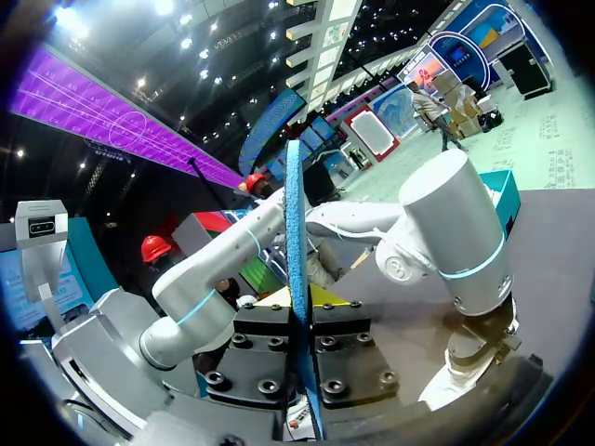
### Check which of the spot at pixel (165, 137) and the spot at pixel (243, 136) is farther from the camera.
spot at pixel (243, 136)

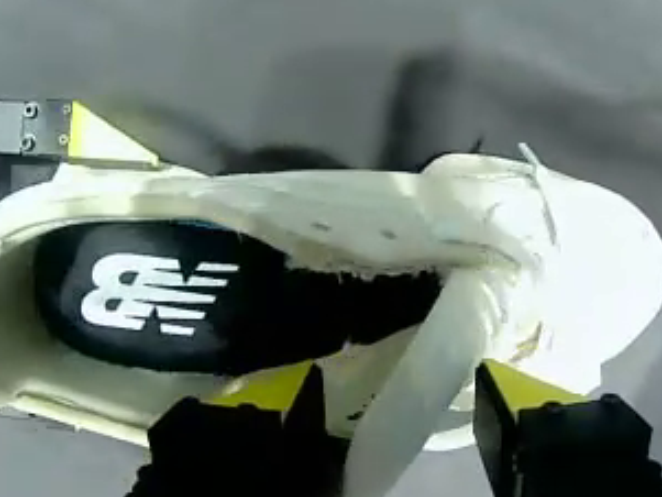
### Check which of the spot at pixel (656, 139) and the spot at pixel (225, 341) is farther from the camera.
spot at pixel (656, 139)

